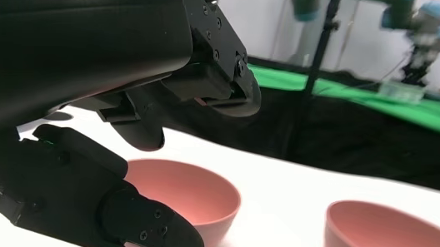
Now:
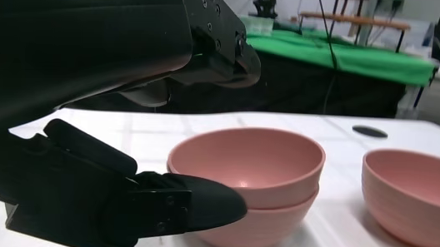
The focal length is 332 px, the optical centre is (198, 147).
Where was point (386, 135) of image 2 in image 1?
out of view
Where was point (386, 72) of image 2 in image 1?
out of view
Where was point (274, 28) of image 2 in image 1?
[424, 98]
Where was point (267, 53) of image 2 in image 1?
[412, 123]
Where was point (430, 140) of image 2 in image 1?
out of view
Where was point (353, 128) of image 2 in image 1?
out of view
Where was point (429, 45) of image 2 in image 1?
out of view
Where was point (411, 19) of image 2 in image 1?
out of view
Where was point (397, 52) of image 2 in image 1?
out of view
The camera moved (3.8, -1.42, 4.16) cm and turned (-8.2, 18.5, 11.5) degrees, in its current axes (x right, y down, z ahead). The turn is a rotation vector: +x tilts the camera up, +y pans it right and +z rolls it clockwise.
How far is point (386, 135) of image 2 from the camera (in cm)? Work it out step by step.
Same point in image 1: out of view, so can't triangulate
Depth ~ 58.4 cm
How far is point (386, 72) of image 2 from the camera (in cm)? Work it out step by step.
Same point in image 1: out of view, so can't triangulate
Depth ~ 95.6 cm
